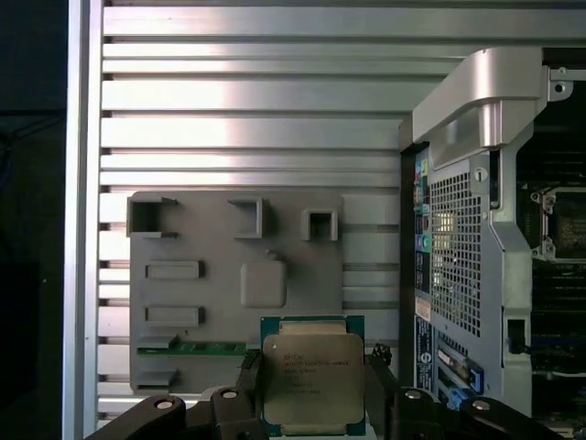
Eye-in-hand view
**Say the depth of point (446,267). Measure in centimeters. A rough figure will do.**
29cm

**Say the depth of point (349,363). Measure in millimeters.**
153mm

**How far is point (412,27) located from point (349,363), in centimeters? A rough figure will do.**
36cm

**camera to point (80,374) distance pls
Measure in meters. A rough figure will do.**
0.38m

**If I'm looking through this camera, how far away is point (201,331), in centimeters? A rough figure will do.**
37cm

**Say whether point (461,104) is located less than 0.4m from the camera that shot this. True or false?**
true

